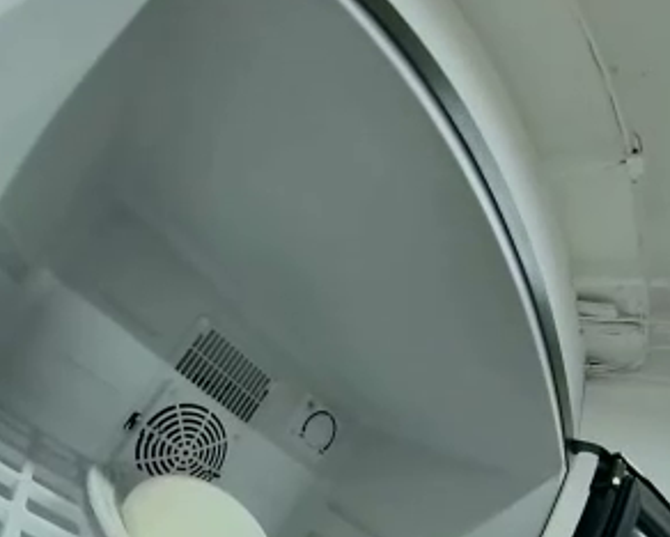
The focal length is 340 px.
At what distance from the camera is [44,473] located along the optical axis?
0.109 metres

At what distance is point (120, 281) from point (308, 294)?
13.6cm

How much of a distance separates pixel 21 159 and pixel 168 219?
0.472ft

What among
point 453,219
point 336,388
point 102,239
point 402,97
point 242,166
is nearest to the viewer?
point 402,97

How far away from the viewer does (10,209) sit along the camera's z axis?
0.316 ft

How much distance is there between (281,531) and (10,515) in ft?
0.950

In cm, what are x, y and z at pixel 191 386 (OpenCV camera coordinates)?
(-11.0, 9.0, 24.5)

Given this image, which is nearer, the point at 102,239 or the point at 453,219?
the point at 453,219

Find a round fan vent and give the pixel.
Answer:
[177,441]

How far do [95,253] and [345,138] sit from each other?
0.610 feet

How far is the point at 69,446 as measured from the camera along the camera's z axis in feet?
0.559

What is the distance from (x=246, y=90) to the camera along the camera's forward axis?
0.137 meters

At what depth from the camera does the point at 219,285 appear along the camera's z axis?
270 mm

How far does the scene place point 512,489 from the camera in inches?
9.37

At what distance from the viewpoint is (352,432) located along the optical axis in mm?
347

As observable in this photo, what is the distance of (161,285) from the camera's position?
243 mm

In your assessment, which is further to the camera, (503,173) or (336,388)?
(336,388)

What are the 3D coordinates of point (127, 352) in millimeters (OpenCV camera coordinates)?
(-148, 54, 216)
